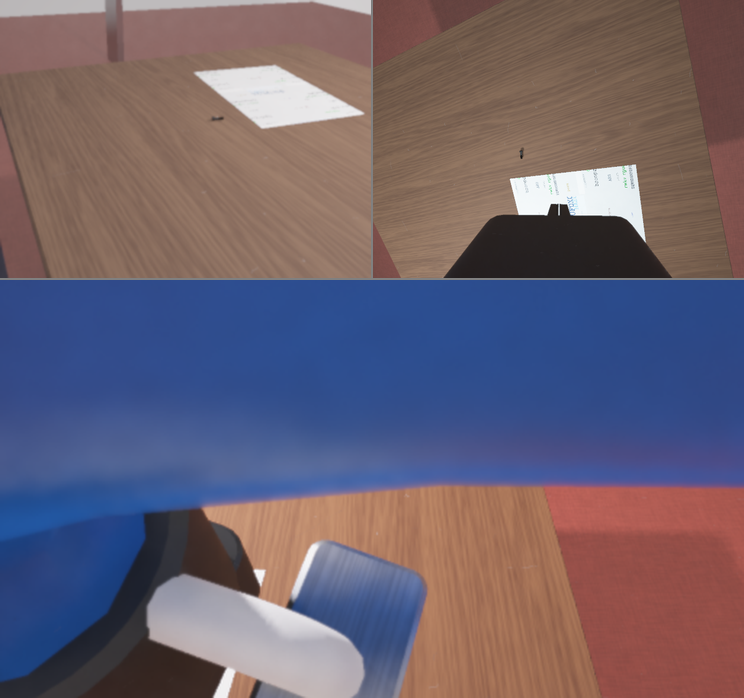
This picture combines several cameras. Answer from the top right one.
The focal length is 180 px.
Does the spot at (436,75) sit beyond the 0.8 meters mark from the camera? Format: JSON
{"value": false}

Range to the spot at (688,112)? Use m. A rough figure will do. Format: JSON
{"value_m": 0.34}

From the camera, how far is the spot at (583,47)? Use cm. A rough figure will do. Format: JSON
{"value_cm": 36}

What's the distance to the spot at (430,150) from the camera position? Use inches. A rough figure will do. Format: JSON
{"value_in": 19}

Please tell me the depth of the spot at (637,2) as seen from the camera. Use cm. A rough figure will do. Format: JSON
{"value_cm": 32}

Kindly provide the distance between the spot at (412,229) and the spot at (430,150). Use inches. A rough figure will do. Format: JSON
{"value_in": 11}

